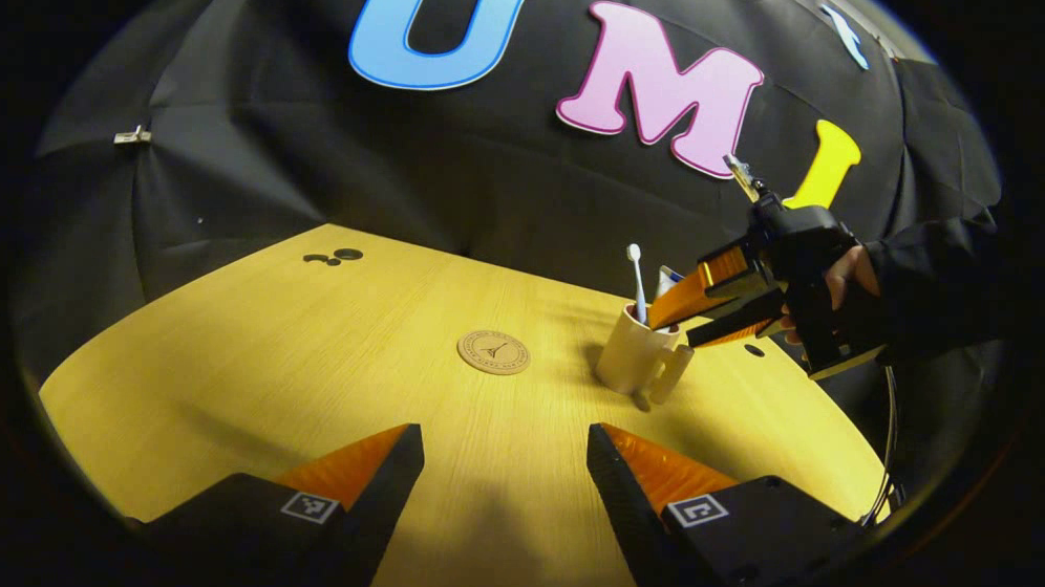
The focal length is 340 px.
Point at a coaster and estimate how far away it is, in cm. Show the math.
Location: (493, 353)
Endpoints: (458, 341), (528, 364)
Size in pixels = sqrt((528 - 458)^2 + (364 - 341)^2) = 74 px
True size ≈ 8.7 cm
Distance from the camera = focal length * true size / size in pixels = 340 * 8.7 / 74 = 40.0 cm
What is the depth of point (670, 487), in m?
0.085
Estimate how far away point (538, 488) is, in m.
0.216
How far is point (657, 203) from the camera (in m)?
0.549
